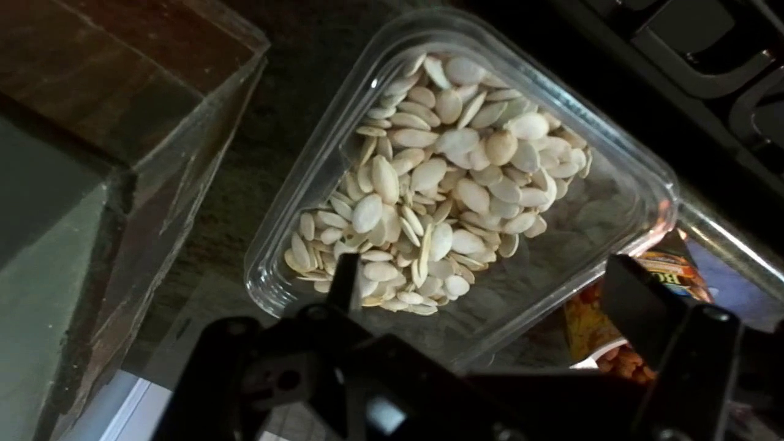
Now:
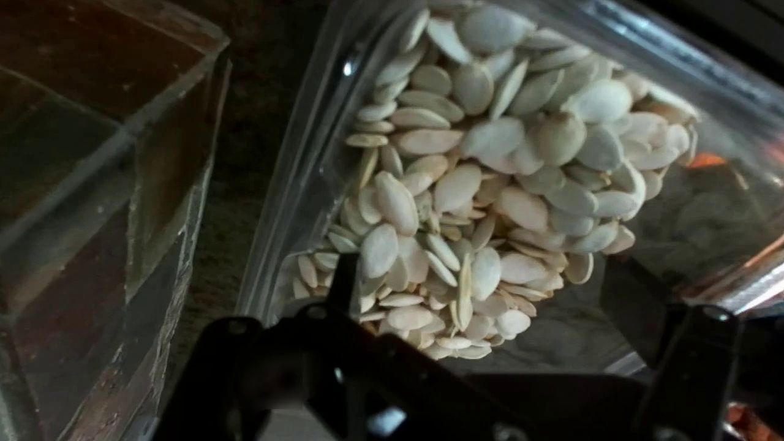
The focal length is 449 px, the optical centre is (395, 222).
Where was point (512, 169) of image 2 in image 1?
[468, 166]
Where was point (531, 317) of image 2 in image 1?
[470, 284]
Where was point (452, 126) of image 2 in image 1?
[431, 129]
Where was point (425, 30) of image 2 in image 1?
[422, 64]
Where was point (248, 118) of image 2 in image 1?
[271, 104]
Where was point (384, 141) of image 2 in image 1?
[384, 133]
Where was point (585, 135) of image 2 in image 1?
[517, 146]
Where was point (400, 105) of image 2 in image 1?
[398, 110]
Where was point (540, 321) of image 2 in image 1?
[476, 287]
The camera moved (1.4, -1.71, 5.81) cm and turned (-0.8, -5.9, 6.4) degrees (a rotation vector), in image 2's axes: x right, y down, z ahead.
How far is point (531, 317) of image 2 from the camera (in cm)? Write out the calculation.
Same point in image 1: (470, 284)
Lens distortion: small
Without the rotation = (470, 284) rotated by (0.8, 5.9, -6.4) degrees = (525, 267)
Shift in y = 267 - 317 = -50 px
Pixels from centre = 267 - 222 = 45 px
Depth = (focal length * move down - pixels from centre * move ahead) / shift = (449 * (-1.71) - 45 * 5.81) / (-50) = (-767.79 - 261.45) / (-50) = -1029.24 / (-50) = 20.6 cm
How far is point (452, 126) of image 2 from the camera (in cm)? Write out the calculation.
Same point in image 1: (431, 129)
Lens distortion: small
Without the rotation = (431, 129) rotated by (0.8, 5.9, -6.4) degrees = (467, 115)
Shift in x = 467 - 452 = 15 px
Pixels from centre = 467 - 395 = 72 px
Depth = (focal length * move right - pixels from centre * move ahead) / shift = (449 * 1.4 - 72 * 5.81) / 15 = (628.6 - 418.32) / 15 = 210.28 / 15 = 14.0 cm
